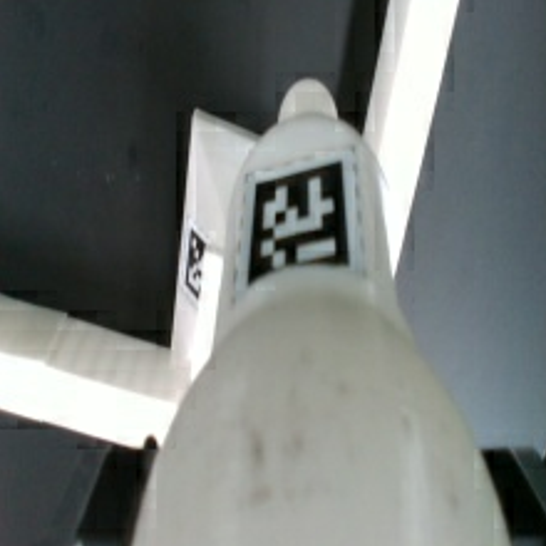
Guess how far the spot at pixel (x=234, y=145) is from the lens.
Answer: Roughly 19.9 cm from the viewpoint.
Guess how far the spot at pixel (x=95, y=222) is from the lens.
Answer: Roughly 22.2 cm from the viewpoint.
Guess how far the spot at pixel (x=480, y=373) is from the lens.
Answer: Roughly 25.9 cm from the viewpoint.
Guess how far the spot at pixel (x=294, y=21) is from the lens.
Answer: Roughly 20.0 cm from the viewpoint.
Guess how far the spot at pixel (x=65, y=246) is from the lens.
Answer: Roughly 22.4 cm from the viewpoint.
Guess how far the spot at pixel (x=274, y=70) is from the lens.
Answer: Roughly 20.6 cm from the viewpoint.
